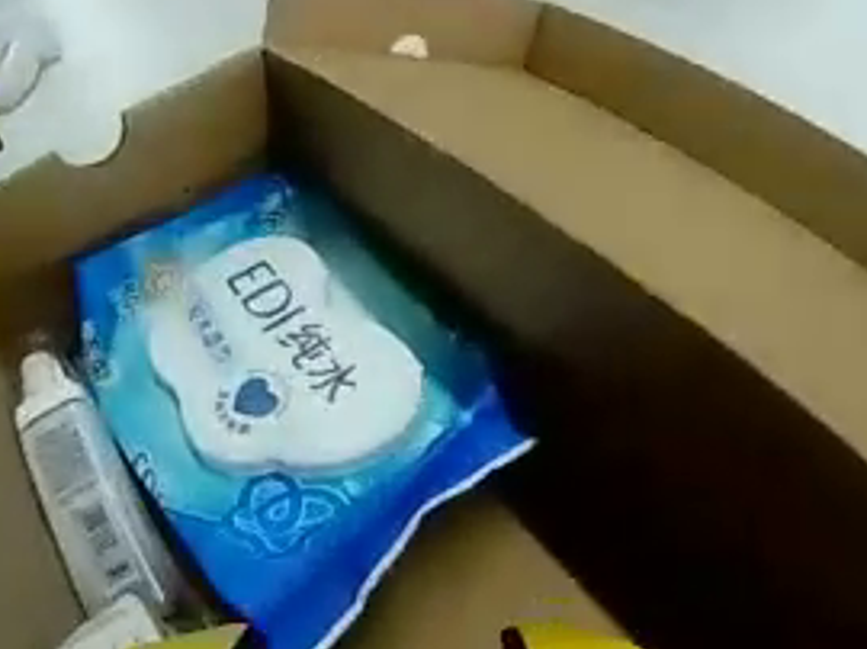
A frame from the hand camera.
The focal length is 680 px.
<question>With the gripper camera view in mind, would the wipes pack be wider than 18 centimeters?
(A) No (B) Yes</question>
<answer>(A) No</answer>
<question>relative to the white bottle, is the wipes pack down or up in the photo
(A) up (B) down</question>
<answer>(A) up</answer>
<question>To put the brown cardboard shoe box at pixel (842,461) where the white bottle is, should it go right or left in the photo?
(A) left (B) right</question>
<answer>(A) left</answer>
<question>Suppose the brown cardboard shoe box at pixel (842,461) doesn't move. Would the wipes pack have to travel farther from the camera or closer to the camera to reach it?
(A) closer (B) farther</question>
<answer>(A) closer</answer>
